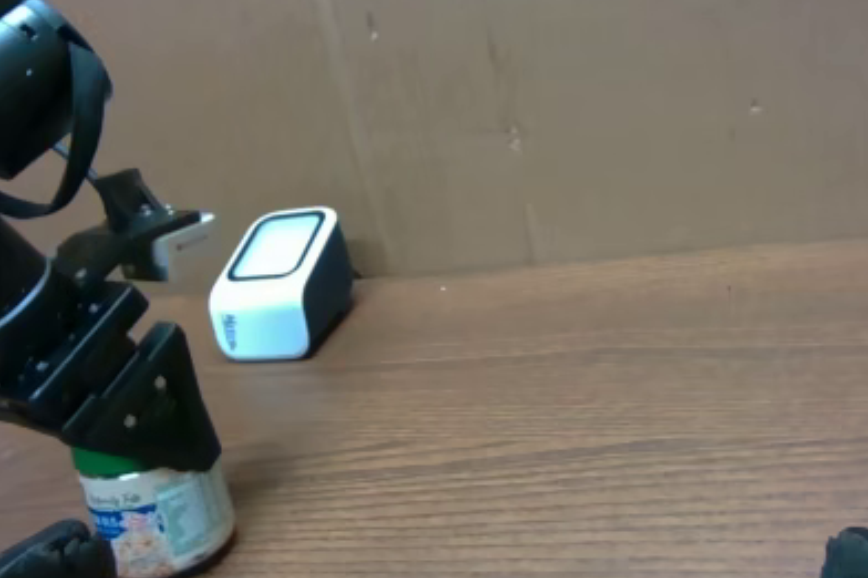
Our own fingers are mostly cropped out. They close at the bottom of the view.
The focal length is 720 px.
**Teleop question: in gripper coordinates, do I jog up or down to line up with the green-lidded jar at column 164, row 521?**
down

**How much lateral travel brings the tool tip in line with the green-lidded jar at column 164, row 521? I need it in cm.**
left: 15.8 centimetres

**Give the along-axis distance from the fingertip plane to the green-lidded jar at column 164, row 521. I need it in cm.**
~20.4 centimetres

